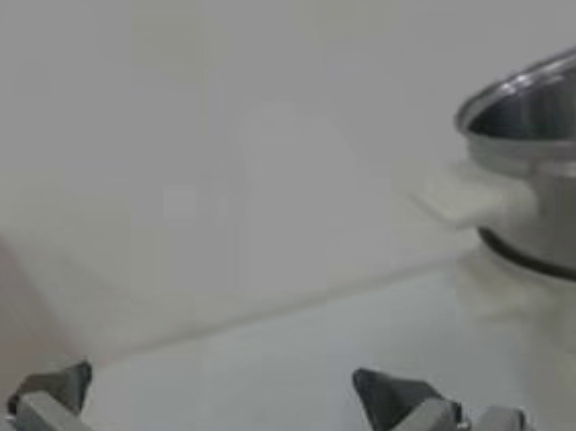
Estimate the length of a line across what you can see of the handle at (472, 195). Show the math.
Physical size ~ 6.9 cm
Endpoints: (413, 195), (534, 195)
Size in pixels = 534 - 413 = 121 px
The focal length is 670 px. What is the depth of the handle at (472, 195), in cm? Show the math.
Depth = focal length * physical size / size in pixels = 670 * 6.9 / 121 = 38.2 cm
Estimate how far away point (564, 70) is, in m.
0.493
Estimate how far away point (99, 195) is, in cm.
77.6
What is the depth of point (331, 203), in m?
0.745
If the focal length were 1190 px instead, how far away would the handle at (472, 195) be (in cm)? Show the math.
Depth = focal length * physical size / size in pixels = 1190 * 6.9 / 121 = 67.9 cm
